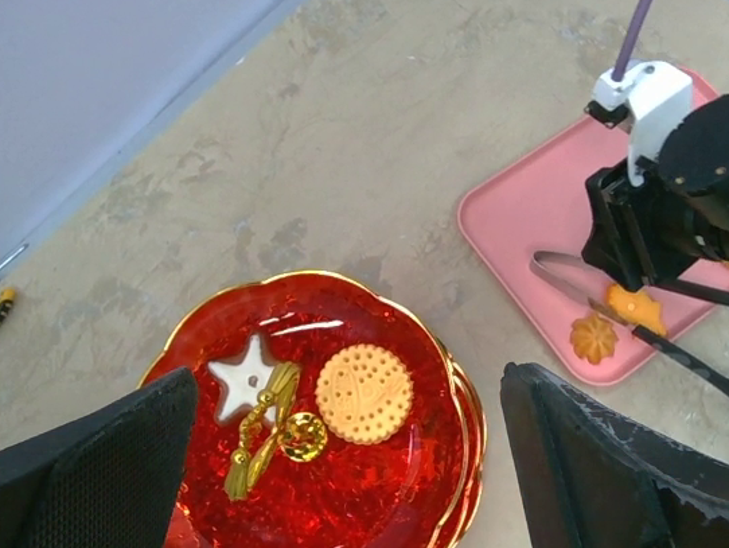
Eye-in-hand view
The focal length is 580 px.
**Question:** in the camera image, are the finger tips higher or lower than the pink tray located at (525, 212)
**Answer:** The finger tips are lower in the camera image.

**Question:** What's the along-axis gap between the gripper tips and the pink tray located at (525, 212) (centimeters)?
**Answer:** In the gripper's forward direction, the gap from the tips to the pink tray located at (525, 212) measures 34.6 cm.

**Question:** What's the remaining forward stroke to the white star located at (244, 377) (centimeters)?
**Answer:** Ignoring sideways offset, the white star located at (244, 377) is ahead of the fingertips along the approach axis by 7.6 cm.

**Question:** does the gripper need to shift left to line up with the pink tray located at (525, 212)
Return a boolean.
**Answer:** False

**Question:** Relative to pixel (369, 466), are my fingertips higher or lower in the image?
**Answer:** The fingertips are higher in the image.

